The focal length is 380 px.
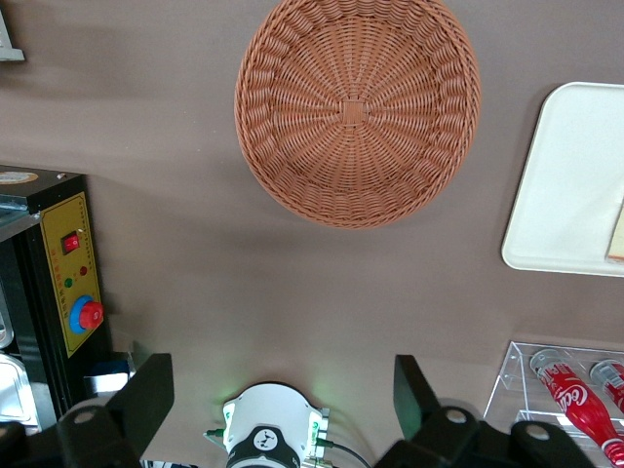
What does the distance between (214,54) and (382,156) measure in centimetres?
25.5

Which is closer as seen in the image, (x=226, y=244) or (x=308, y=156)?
(x=308, y=156)

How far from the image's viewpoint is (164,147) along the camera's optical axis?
53.5 cm

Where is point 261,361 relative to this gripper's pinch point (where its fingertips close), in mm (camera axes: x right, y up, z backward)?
(-84, -169, -520)

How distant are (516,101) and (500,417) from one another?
1.863ft

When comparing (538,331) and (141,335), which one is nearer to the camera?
(538,331)

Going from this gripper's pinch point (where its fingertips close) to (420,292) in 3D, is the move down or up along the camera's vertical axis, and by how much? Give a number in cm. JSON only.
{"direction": "down", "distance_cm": 3.3}

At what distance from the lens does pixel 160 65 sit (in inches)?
19.38

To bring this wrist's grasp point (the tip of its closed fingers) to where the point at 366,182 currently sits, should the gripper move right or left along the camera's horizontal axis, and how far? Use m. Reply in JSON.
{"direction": "right", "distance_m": 0.084}

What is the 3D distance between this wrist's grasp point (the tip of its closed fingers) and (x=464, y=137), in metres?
0.392

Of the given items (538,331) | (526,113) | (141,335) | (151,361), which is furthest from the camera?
(141,335)

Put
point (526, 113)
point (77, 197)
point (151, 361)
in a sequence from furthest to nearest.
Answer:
point (77, 197), point (526, 113), point (151, 361)

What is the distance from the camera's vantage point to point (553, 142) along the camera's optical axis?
1.660 ft

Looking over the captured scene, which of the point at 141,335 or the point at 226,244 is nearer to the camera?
the point at 226,244

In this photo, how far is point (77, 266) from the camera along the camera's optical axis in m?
0.552

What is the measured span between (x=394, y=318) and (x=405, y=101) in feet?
1.127

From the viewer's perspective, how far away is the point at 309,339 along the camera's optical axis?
65.9 centimetres

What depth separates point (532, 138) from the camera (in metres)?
0.506

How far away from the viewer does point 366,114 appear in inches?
19.28

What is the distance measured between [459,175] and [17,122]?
2.060 feet

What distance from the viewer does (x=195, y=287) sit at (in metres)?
0.626

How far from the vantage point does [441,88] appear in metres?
0.470

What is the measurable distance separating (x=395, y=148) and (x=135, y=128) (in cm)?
36.2

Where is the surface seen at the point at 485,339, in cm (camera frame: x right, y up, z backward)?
(29.1, -17.2, -64.2)

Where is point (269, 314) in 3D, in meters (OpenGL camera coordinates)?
(-0.076, -0.128, -0.641)

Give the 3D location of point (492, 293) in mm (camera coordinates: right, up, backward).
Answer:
(286, -88, -605)

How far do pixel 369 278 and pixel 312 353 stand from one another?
0.590 ft
